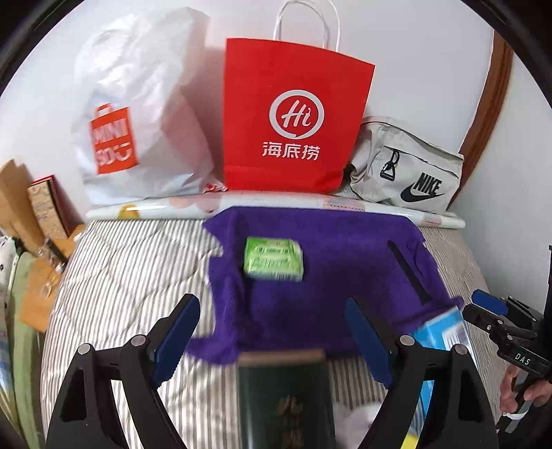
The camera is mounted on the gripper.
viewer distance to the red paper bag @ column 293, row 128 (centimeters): 30.1
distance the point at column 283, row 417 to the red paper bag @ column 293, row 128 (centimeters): 36.2
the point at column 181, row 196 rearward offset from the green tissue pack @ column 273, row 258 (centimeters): 5.2
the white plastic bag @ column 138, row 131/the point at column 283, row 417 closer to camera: point at column 283, row 417
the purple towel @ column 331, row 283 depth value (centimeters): 28.2
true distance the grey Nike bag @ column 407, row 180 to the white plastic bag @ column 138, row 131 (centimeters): 47.2
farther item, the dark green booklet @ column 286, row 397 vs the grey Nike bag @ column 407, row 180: grey Nike bag
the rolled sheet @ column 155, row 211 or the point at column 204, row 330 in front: point at column 204, row 330
